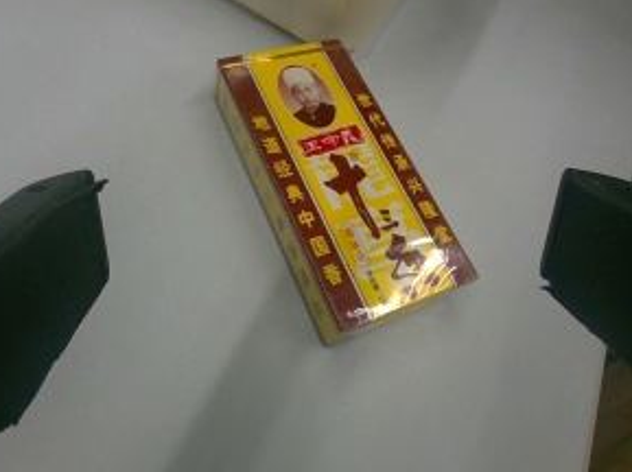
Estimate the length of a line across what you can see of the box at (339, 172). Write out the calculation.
Real size ≈ 6.1 cm
Opposite edges: (266, 206), (401, 145)
Size in pixels = √((401 - 266)² + (206 - 145)²) = 148 px
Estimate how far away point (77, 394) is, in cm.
14.8
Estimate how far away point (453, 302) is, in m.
0.192
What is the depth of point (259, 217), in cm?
19.1
